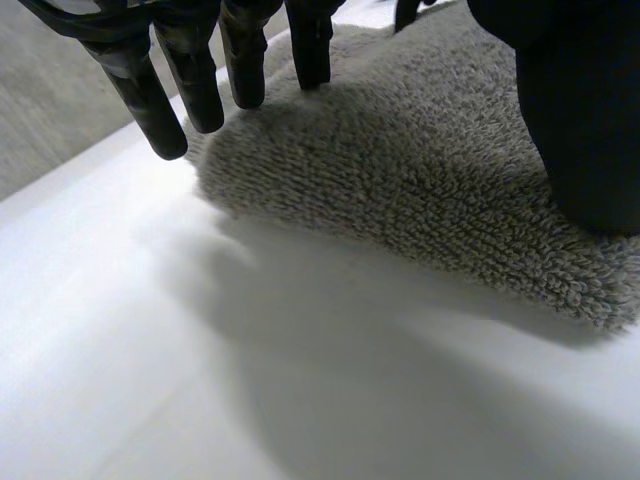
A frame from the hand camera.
(1) Say the depth of the spot at pixel (21, 184).
Solution: Approx. 526 millimetres.
(2) Quick one: depth of the spot at pixel (148, 202)?
Solution: Approx. 281 millimetres.
(3) Tell me how far into the scene the spot at pixel (77, 262) sits, measured from the camera.
Solution: Approx. 248 millimetres.
